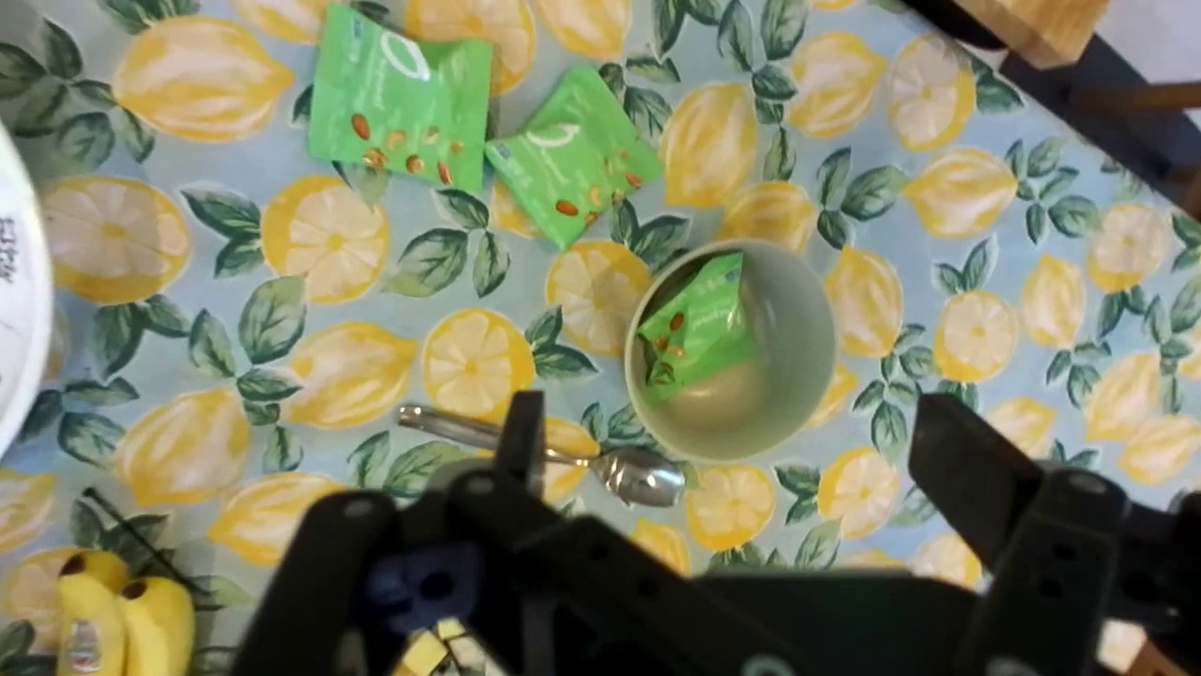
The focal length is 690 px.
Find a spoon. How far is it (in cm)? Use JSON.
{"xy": [635, 472], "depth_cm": 49.1}
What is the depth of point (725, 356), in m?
0.481
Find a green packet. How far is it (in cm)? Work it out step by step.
Pixel: (398, 120)
Opposite edges: (316, 77), (487, 114)
Size in pixels = sqrt((487 - 316)^2 + (114 - 77)^2) = 175 px
True size: about 9.8 cm
Depth = focal length * true size / size in pixels = 690 * 9.8 / 175 = 38.6 cm
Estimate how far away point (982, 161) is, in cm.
52.1
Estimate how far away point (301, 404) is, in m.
0.442
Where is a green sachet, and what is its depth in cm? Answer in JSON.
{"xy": [698, 331], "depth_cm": 45.8}
